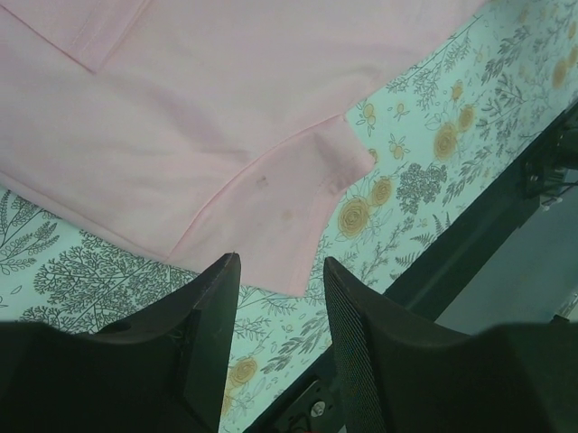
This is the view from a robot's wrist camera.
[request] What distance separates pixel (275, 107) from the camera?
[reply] 26.2 cm
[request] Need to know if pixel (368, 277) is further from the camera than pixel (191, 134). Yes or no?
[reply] yes
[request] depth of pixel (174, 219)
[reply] 24.2 cm
